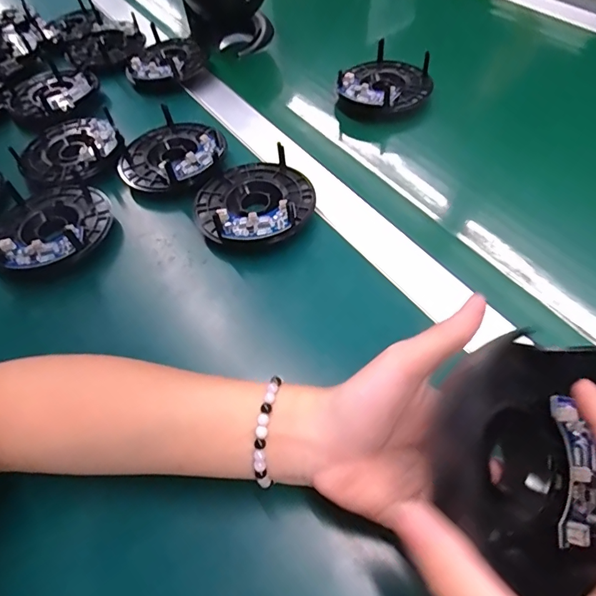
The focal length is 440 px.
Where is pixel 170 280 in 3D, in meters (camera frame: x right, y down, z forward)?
(-0.103, -0.014, 0.356)

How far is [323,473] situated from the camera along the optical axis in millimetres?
211

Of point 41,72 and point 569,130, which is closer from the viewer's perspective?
point 41,72

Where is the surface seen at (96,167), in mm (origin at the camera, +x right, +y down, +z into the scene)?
(-192, -125, 422)

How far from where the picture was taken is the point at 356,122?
47.6 centimetres

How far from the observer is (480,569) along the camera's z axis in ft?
0.471

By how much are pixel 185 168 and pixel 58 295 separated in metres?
0.151

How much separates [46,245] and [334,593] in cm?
31.8

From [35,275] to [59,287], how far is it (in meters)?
0.019

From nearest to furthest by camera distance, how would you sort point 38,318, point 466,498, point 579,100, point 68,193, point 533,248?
point 466,498
point 38,318
point 68,193
point 579,100
point 533,248

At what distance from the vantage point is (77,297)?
1.177 ft

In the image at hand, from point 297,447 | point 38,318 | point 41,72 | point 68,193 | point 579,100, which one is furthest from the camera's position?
point 579,100

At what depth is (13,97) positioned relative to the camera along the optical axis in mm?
515

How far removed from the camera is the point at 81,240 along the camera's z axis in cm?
35.9

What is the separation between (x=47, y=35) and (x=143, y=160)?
315mm

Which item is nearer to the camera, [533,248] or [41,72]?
[41,72]

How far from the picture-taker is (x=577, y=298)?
114.2 centimetres

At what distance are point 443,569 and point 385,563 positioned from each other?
0.095m

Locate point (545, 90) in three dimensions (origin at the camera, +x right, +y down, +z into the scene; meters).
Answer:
(0.595, -0.498, 1.063)

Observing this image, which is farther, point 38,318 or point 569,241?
point 569,241

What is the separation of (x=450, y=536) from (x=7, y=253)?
0.362 meters

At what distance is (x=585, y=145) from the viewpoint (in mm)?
1060

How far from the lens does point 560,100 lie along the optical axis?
1063 mm
